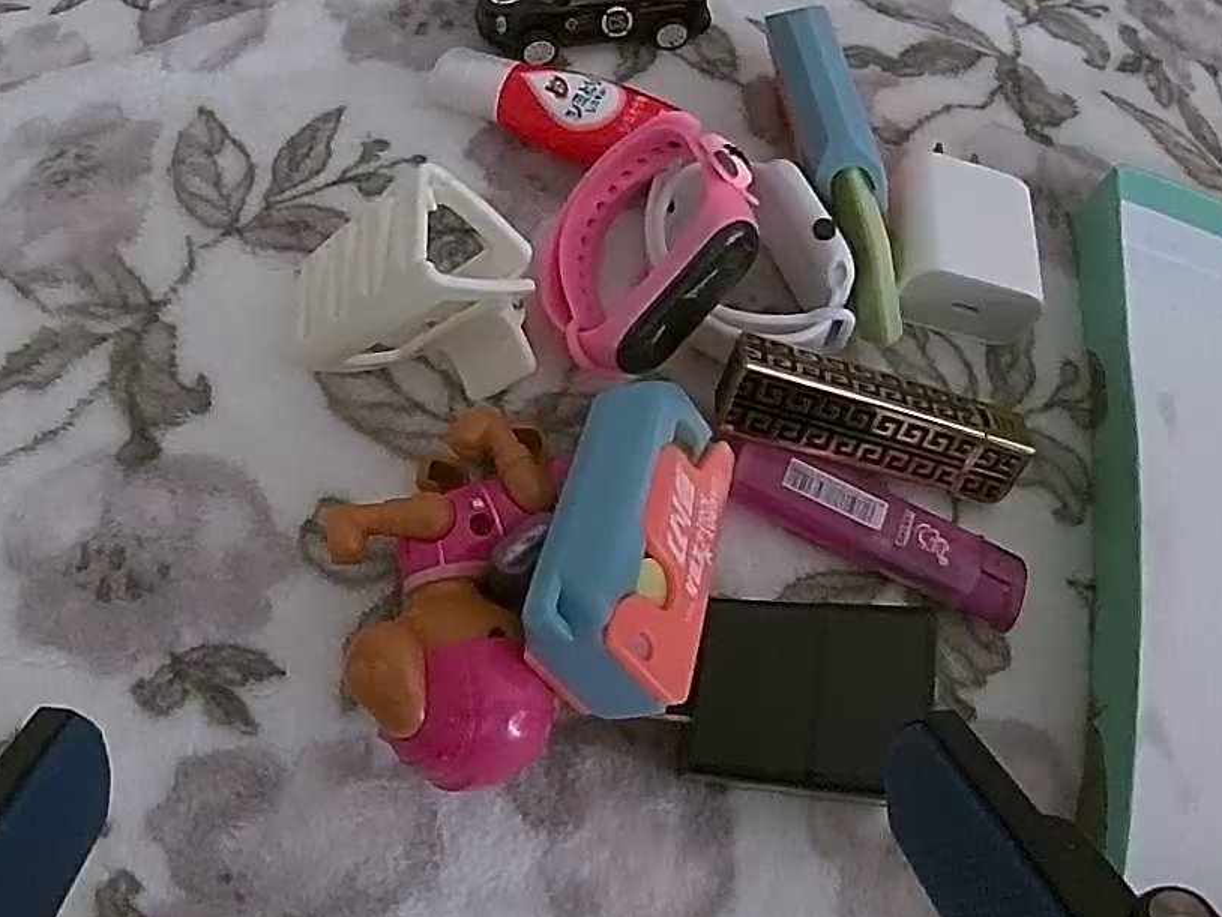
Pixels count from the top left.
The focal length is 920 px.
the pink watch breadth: 6.1 cm.
